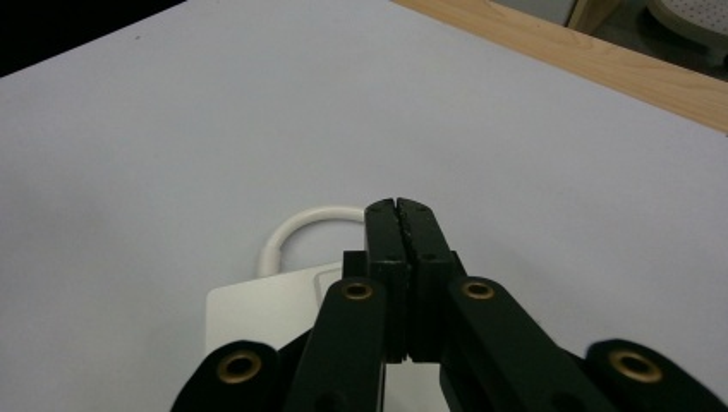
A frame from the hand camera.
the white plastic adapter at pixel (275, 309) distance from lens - 13.7 centimetres
